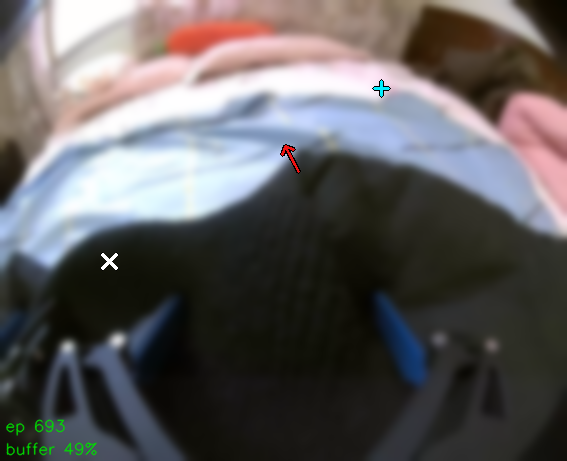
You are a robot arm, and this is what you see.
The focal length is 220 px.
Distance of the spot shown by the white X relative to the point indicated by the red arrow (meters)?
Roughly 0.189 meters.
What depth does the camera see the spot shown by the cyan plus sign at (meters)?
Roughly 0.387 meters.
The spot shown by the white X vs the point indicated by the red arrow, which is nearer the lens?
The spot shown by the white X.
